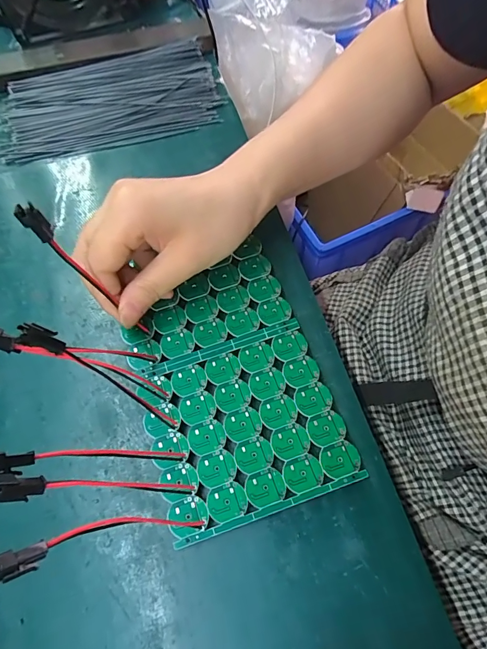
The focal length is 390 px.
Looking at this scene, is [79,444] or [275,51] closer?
[79,444]

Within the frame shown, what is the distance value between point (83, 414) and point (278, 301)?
144mm

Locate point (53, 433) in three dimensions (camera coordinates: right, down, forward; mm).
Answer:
(-116, 67, 233)

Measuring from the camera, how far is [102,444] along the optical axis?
0.229 metres

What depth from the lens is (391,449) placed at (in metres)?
0.301

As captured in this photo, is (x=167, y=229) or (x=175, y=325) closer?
(x=167, y=229)

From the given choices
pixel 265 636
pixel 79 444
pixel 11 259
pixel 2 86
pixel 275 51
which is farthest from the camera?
pixel 275 51

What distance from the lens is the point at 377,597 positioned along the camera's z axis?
186mm

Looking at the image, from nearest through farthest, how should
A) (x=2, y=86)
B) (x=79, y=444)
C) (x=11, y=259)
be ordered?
(x=79, y=444) → (x=11, y=259) → (x=2, y=86)

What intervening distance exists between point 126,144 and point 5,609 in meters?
0.340

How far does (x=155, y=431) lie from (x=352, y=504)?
0.390ft

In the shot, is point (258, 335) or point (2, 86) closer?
point (258, 335)

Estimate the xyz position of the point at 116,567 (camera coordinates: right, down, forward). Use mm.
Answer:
(-68, 131, 198)

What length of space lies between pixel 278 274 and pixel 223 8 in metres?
1.061

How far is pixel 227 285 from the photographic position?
0.267 meters

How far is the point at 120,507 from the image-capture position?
0.694 ft

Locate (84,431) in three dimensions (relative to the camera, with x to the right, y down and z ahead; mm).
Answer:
(-98, 66, 233)

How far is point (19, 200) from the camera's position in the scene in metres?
0.318

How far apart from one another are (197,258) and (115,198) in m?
0.054

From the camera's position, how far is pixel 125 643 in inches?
7.12

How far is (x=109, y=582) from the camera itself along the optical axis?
19.4 centimetres

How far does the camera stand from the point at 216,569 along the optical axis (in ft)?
0.642

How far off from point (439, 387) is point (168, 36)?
0.390m
